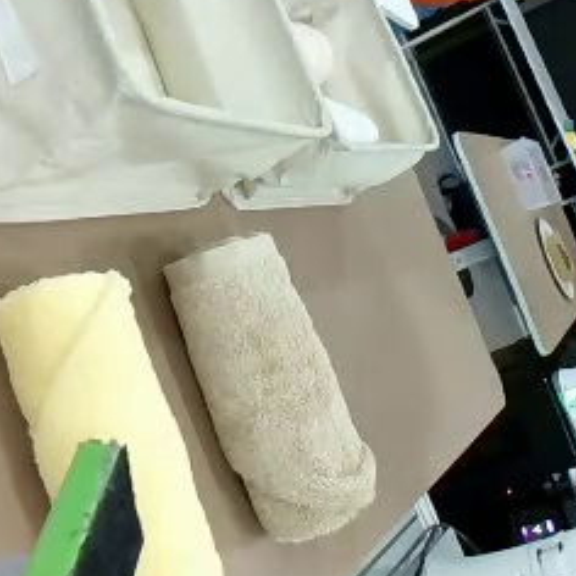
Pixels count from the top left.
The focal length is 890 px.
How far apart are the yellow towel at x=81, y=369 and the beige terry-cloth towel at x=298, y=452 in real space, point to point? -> It's about 18.8cm.
